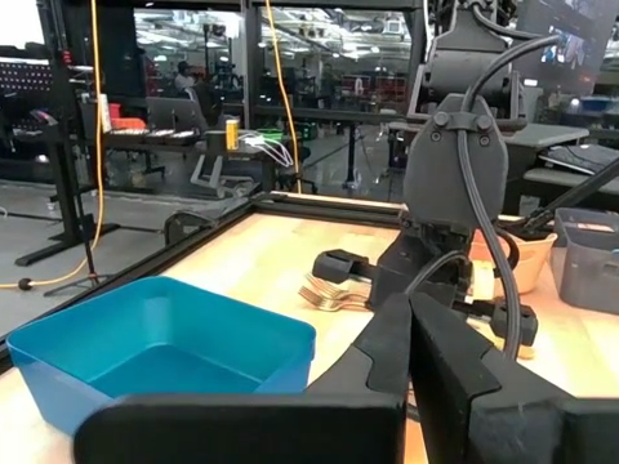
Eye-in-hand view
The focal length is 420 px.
Q1. Along the approach direction, how far is the blue container at (160, 337) past the fingertips? (Unit: mm)
A1. 238 mm

Q2. left/right distance from the fingertips to the blue container at (160, 337)
(Unit: mm)
A2. 205 mm left

Q3. Give the straight-line distance between the orange container at (535, 249) and the tool tip. (Unit: mm)
A3. 443 mm

